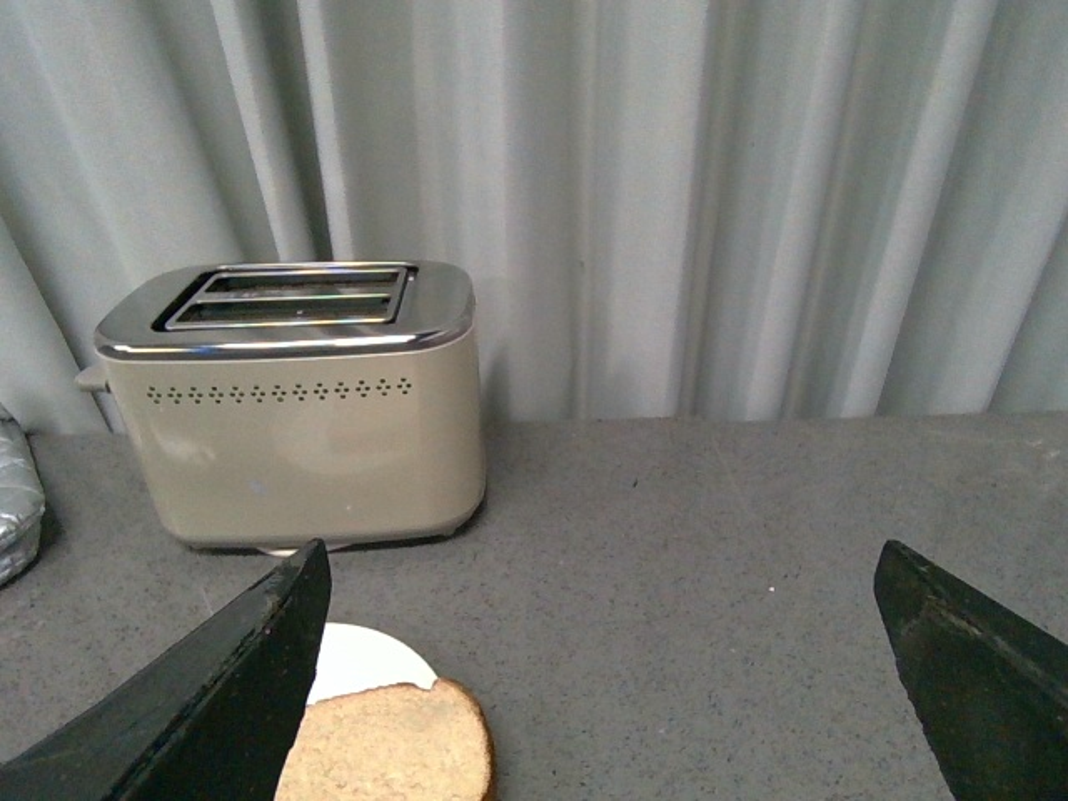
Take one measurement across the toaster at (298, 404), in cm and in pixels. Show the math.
True span ≈ 23.9 cm
Edges: (121, 415), (479, 394)
Apparent span = √((479 − 121)² + (415 − 394)²) = 359 px
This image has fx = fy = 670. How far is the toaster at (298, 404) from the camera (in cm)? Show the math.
Depth = focal length × true span / apparent span = 670 × 23.9 / 359 = 44.6 cm
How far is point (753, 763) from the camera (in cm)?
36.4
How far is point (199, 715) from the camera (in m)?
0.07
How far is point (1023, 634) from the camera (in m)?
0.08
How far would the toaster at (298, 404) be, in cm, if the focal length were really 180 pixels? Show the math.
Depth = focal length × true span / apparent span = 180 × 23.9 / 359 = 12.0 cm
